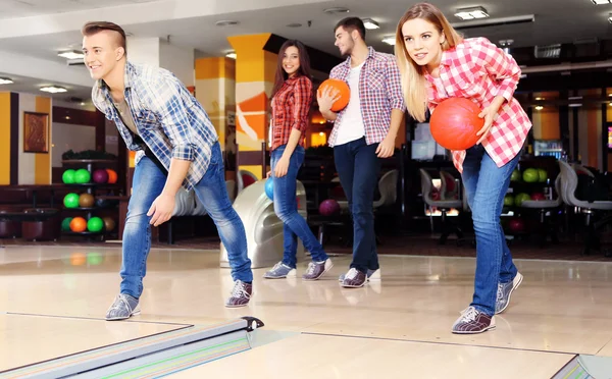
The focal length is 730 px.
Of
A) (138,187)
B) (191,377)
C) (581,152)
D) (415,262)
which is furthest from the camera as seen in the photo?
(581,152)

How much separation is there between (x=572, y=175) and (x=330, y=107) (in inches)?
142

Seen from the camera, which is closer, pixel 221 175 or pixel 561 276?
pixel 221 175

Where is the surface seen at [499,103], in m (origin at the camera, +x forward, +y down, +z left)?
(2.74, -0.32, -0.73)

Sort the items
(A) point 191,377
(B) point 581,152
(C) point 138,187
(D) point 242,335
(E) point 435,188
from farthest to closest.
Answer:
(B) point 581,152
(E) point 435,188
(C) point 138,187
(D) point 242,335
(A) point 191,377

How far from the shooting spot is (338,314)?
3.25 meters

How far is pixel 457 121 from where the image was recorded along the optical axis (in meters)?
2.70

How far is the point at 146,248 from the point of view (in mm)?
3285

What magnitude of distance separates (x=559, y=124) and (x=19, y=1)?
36.6 ft

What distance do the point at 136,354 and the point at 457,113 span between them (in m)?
1.43

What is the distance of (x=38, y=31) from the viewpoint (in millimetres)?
10023

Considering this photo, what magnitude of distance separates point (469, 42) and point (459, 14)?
6.80 m

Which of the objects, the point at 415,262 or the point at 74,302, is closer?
the point at 74,302

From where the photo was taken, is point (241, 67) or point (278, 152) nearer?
point (278, 152)

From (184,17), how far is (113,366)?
766 centimetres

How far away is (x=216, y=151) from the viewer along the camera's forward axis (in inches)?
130

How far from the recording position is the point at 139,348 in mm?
2150

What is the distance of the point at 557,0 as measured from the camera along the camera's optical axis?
863 cm

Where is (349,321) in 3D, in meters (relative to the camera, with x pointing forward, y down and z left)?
(3.05, 0.55, -0.18)

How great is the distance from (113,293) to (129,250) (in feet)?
3.24

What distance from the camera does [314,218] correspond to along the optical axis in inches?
318

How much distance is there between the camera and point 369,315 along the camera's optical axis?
321 cm

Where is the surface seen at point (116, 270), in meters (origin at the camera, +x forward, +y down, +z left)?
(5.55, 0.62, 1.44)
